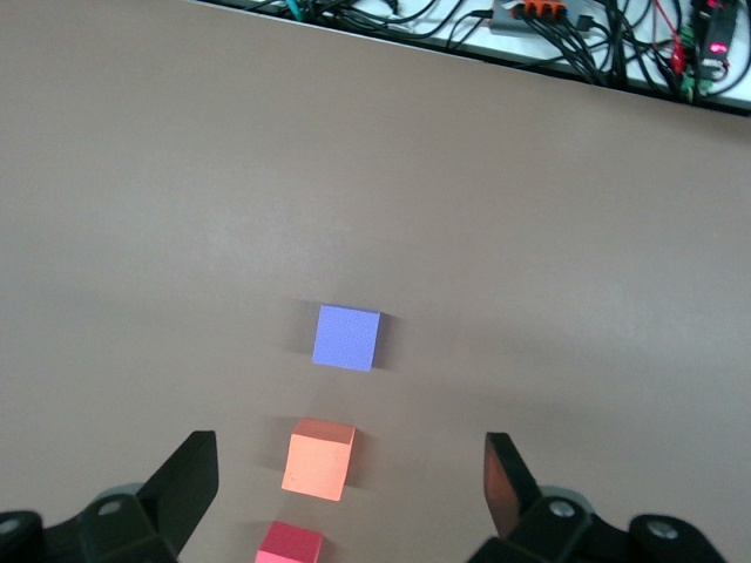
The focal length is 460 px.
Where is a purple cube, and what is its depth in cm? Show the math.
Pixel: (347, 331)
Edges: (341, 366), (350, 308)
Size in the image = sqrt((350 - 341)^2 + (366 - 308)^2) = 59 px
Physical size: about 6.1 cm
Depth = focal length * physical size / size in the image = 460 * 6.1 / 59 = 47.6 cm
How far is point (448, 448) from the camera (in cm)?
52.5
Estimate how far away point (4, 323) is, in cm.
53.9
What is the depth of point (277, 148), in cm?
52.9
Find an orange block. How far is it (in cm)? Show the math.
Pixel: (319, 442)
Edges: (311, 494), (325, 421)
Size in the image = sqrt((325 - 311)^2 + (494 - 421)^2) = 74 px
Physical size: about 7.8 cm
Depth = focal length * physical size / size in the image = 460 * 7.8 / 74 = 48.5 cm
